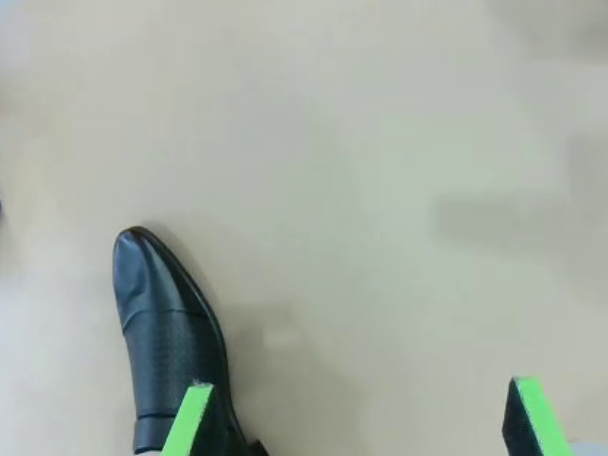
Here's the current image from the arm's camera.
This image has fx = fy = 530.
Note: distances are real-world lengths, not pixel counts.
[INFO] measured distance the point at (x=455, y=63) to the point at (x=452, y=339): 180 mm
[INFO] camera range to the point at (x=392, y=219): 341 mm
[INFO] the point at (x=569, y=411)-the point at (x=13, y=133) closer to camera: the point at (x=569, y=411)
